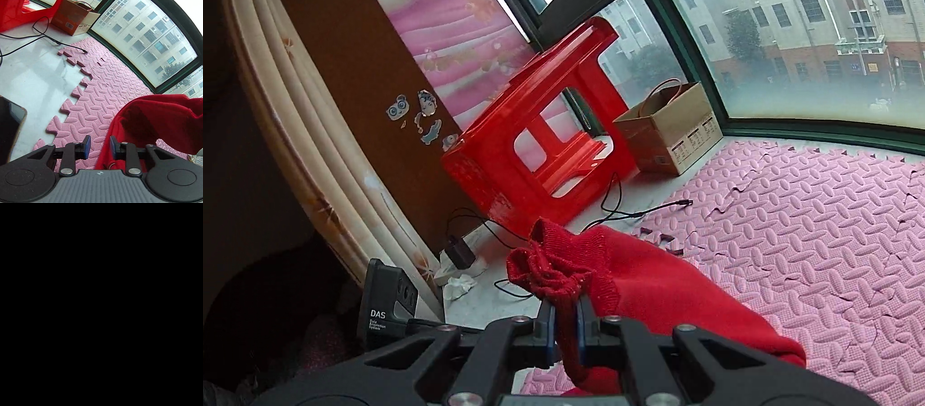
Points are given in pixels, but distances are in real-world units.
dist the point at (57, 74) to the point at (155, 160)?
Just about 11.3 inches.

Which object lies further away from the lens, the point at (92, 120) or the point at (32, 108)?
It would be the point at (92, 120).

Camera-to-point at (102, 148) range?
8.8 inches or so.

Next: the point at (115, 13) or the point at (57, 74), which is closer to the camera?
The point at (57, 74) is closer to the camera.

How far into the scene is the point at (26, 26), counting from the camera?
Depth: 12.0 inches.

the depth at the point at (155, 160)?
The depth is 2.6 inches.

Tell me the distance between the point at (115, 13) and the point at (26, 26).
I get 18.4 inches.

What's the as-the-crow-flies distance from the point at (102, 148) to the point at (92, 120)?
Roughly 2.7 inches in a straight line.

